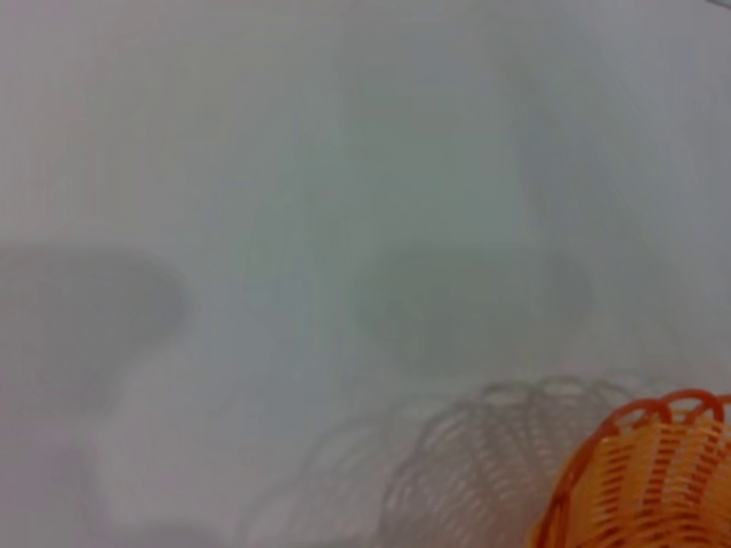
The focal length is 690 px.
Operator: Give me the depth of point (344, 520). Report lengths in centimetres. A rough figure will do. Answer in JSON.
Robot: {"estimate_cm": 22}
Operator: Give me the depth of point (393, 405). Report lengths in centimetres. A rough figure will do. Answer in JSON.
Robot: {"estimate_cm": 24}
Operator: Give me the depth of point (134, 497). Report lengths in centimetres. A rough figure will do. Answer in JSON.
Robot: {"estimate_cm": 19}
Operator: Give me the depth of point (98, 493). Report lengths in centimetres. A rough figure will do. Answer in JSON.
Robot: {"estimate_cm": 19}
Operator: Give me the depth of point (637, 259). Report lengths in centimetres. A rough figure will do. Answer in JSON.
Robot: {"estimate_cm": 33}
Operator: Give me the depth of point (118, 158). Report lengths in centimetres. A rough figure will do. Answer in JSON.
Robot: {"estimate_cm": 22}
